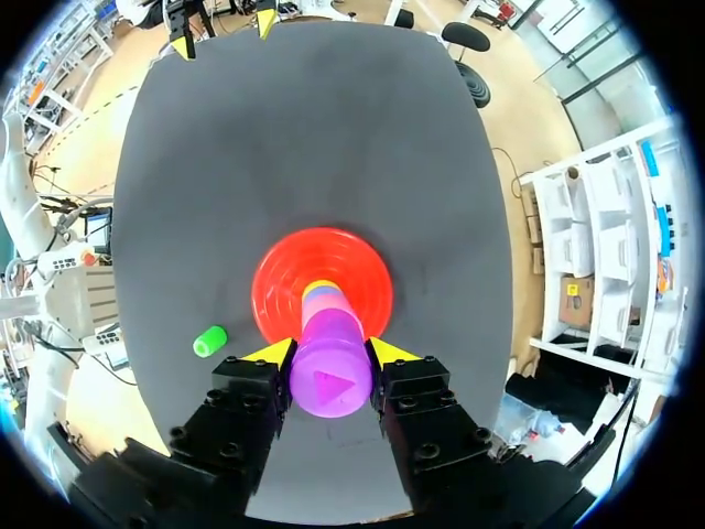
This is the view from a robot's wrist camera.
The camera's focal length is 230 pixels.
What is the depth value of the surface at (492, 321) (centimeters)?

Around 30.7 cm

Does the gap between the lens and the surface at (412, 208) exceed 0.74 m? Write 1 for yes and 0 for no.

0

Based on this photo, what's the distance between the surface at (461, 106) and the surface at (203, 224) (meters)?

Around 0.464 m

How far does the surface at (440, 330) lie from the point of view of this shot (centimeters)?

Around 29.8 cm

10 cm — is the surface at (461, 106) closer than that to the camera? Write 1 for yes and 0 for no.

0

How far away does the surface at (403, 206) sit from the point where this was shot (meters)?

Around 0.298 m

